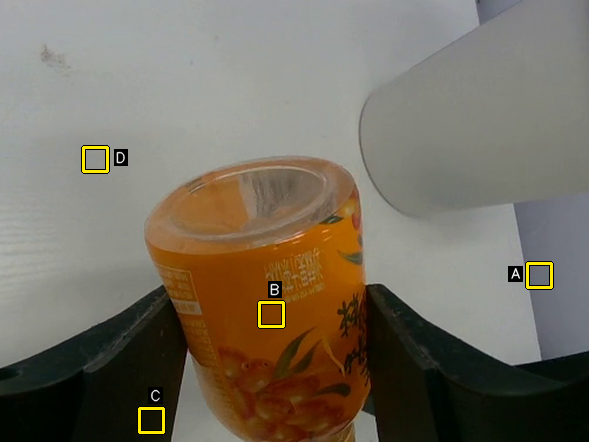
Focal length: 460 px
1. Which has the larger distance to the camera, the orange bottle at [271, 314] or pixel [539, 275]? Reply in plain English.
Pixel [539, 275] sits farther back.
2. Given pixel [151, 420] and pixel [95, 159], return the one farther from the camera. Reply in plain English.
Pixel [95, 159] is further away.
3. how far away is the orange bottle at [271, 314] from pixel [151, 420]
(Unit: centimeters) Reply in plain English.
Somewhere around 3.7 centimeters.
